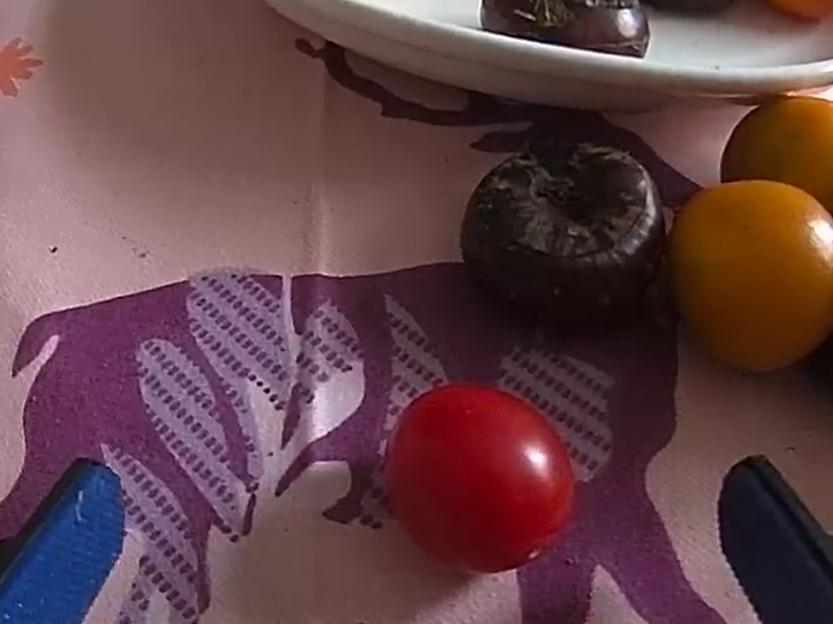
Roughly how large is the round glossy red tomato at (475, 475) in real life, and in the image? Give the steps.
Real span ≈ 3.1 cm
Opposite edges: (403, 411), (552, 544)
Apparent span = √((552 - 403)² + (544 - 411)²) = 200 px
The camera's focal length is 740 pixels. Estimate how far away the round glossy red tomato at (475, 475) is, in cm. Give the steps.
Depth = focal length · real span / apparent span = 740 · 3.1 / 200 = 11.5 cm
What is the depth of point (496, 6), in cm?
17.0
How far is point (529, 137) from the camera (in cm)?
18.6
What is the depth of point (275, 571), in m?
0.117
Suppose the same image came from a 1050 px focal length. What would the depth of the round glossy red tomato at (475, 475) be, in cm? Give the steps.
Depth = focal length · real span / apparent span = 1050 · 3.1 / 200 = 16.3 cm
